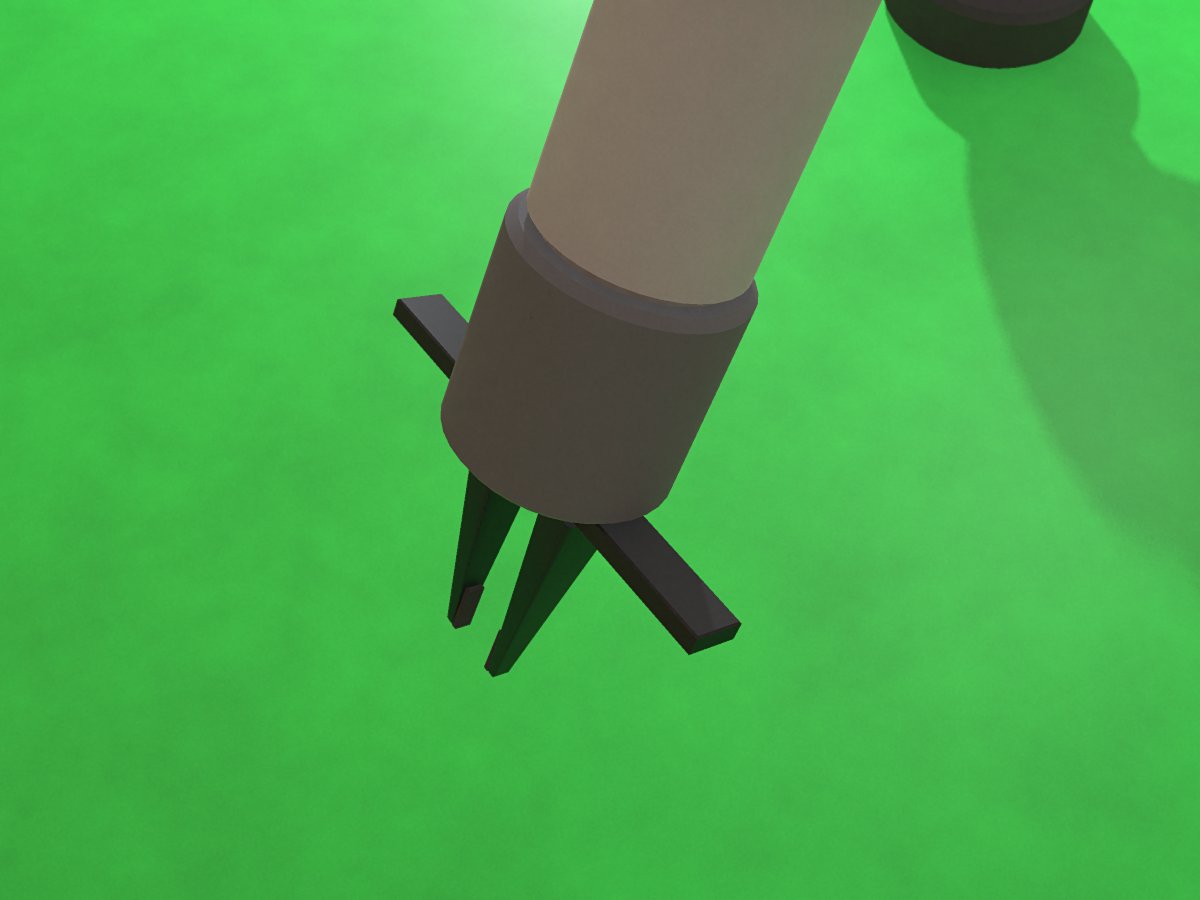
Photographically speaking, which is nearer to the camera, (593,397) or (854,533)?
(593,397)

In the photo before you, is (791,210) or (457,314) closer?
(457,314)

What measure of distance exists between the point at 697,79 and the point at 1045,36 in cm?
52.0

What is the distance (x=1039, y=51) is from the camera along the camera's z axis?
0.733m

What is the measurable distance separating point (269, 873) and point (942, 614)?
0.268 meters

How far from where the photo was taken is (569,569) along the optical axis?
0.357 m

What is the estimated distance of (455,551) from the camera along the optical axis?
572mm

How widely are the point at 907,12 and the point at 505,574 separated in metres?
0.377

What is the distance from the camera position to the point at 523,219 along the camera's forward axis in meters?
0.310

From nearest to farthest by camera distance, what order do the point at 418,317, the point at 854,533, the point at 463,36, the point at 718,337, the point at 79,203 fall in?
the point at 718,337, the point at 418,317, the point at 854,533, the point at 79,203, the point at 463,36

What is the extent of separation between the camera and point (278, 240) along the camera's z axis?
661 mm

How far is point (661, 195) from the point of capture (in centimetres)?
28.2

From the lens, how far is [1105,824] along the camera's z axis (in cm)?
51.9

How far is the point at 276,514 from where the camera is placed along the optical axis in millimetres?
579

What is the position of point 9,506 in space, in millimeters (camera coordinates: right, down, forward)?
(-235, 22, 577)

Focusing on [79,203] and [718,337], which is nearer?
[718,337]

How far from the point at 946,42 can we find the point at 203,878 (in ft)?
1.730

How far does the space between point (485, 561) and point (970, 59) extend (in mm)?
473

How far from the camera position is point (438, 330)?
374 mm

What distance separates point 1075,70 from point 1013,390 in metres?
0.216

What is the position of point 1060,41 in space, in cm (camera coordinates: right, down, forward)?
(23.4, -20.7, 73.6)

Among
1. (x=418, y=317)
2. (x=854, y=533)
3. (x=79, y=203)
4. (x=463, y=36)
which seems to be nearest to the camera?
(x=418, y=317)

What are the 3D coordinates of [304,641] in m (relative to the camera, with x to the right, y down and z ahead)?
(-0.112, 0.072, 0.548)
